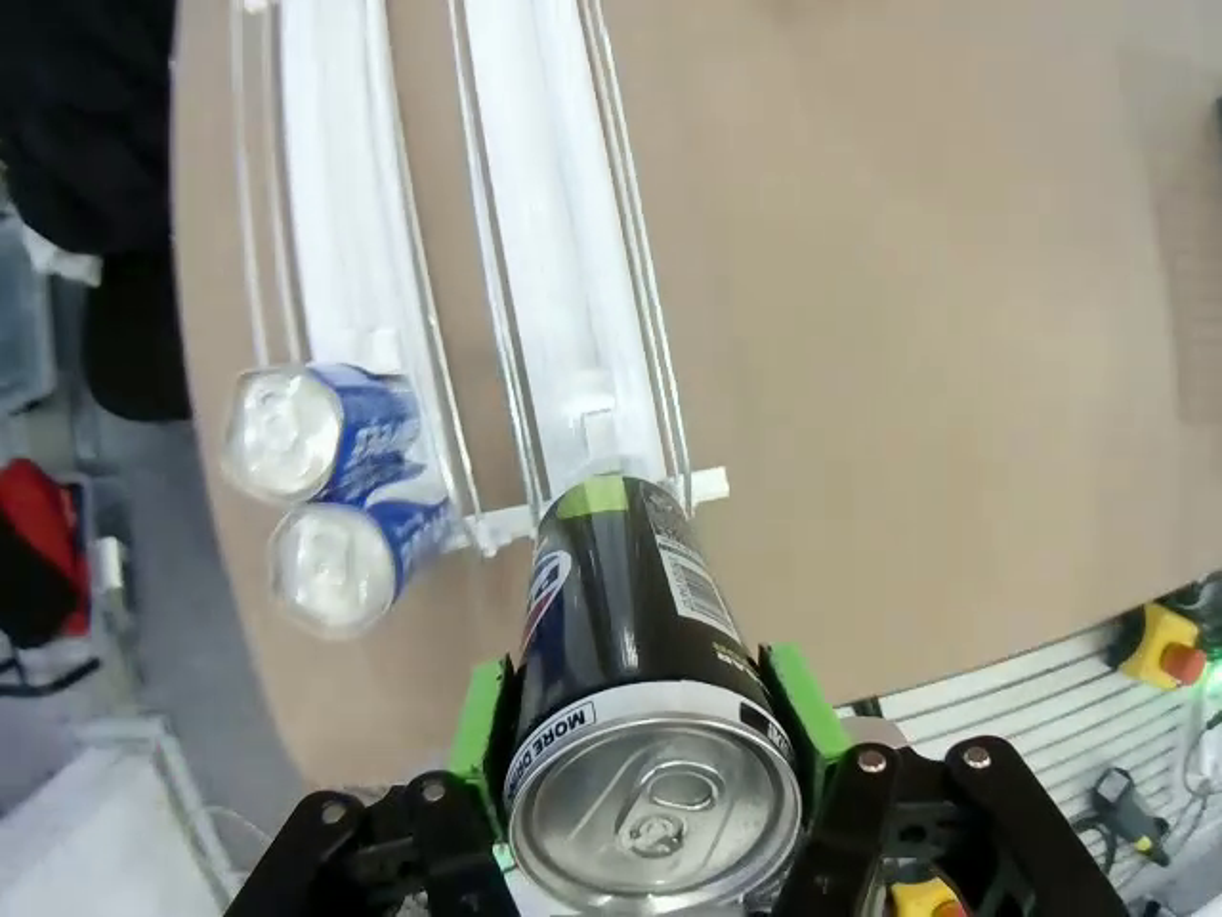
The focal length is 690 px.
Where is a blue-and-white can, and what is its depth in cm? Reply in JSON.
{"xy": [346, 562], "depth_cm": 24.1}
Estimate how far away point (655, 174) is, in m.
0.361
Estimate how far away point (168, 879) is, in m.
1.183
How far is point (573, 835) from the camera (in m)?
0.115
